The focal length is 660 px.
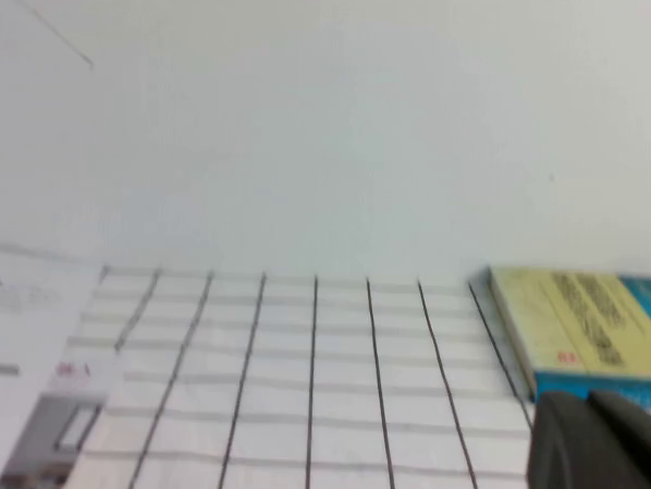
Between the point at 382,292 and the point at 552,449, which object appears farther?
the point at 382,292

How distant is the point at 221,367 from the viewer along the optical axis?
46.7 centimetres

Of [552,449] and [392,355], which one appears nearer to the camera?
[552,449]

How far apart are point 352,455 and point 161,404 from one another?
127mm

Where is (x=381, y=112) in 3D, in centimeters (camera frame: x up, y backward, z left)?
(10.8, -54.4, -4.6)

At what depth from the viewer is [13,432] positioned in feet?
1.262

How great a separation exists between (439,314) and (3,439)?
1.117 ft

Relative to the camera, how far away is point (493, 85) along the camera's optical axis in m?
0.534

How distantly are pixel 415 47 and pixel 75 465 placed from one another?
1.240 ft

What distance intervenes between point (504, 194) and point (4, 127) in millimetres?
423

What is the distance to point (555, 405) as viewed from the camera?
0.354 ft

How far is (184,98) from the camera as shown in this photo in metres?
0.537

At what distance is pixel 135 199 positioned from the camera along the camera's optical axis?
0.577 m

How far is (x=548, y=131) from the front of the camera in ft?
1.813

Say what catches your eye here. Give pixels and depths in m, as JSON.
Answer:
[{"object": "yellow book", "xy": [582, 331], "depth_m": 0.507}]

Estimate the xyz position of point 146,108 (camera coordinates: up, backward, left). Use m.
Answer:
(0.110, -0.541, 0.145)

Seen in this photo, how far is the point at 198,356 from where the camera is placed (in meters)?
0.477
